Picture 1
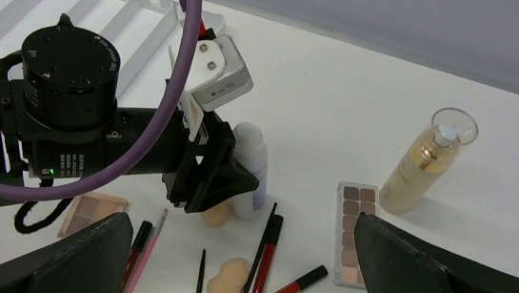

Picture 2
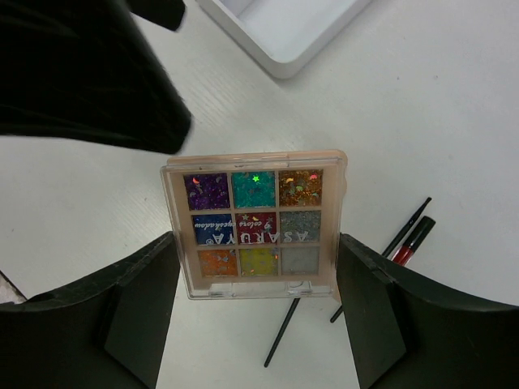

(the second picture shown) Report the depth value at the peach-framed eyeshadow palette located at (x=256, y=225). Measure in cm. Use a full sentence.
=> The distance from the camera to the peach-framed eyeshadow palette located at (x=256, y=225) comes out to 13.2 cm.
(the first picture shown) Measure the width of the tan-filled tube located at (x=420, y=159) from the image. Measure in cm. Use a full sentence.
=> To fit around the tan-filled tube located at (x=420, y=159), the fingers should spread 4.1 cm.
